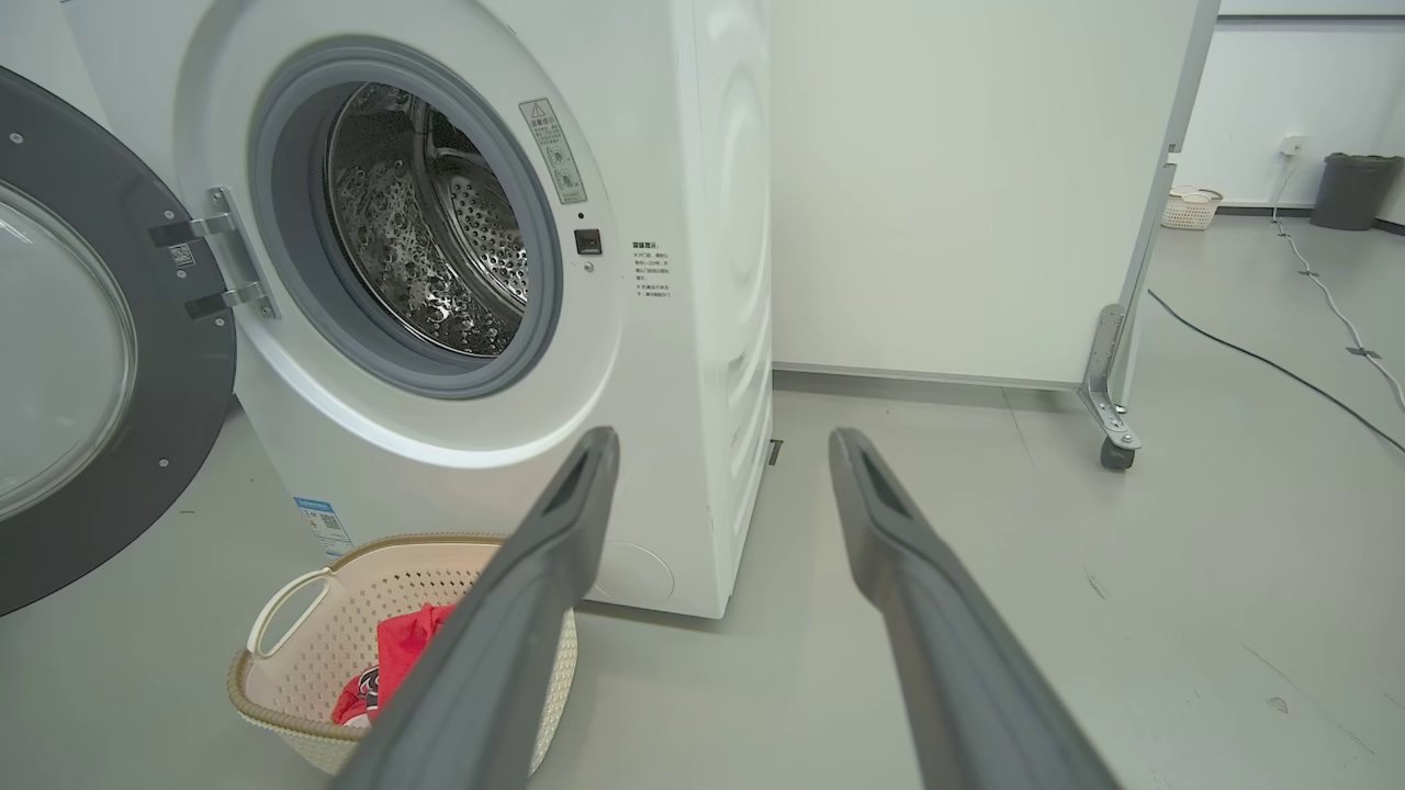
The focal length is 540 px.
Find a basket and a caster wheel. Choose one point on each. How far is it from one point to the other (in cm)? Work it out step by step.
Basket: at (407, 572), depth: about 65.7 cm
Caster wheel: at (1120, 456), depth: about 87.9 cm
Offset across the image: about 106.6 cm
Depth offset = 87.9 - 65.7 = 22.2 cm
Total distance = sqrt(offset across the image^2 + depth offset^2) = sqrt(106.6^2 + 22.2^2) = 108.9 cm
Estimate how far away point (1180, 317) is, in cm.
148.9
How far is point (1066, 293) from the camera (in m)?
0.937
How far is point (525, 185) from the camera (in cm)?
45.5
